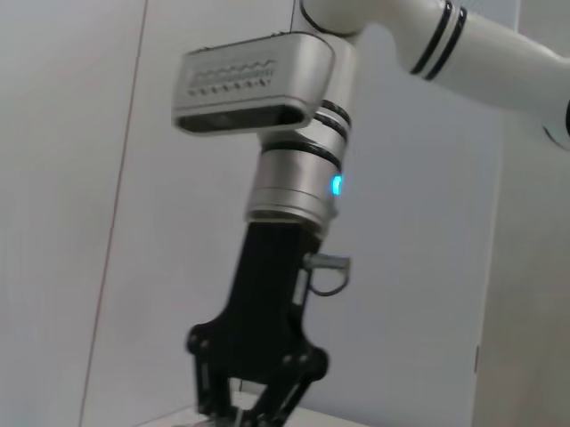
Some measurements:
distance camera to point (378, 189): 37 in.
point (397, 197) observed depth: 37 in.
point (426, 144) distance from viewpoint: 37 in.
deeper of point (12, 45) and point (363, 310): Point (363, 310).
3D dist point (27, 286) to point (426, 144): 26 in.
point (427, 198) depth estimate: 37 in.
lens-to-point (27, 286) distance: 21 in.
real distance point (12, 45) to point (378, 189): 25 in.
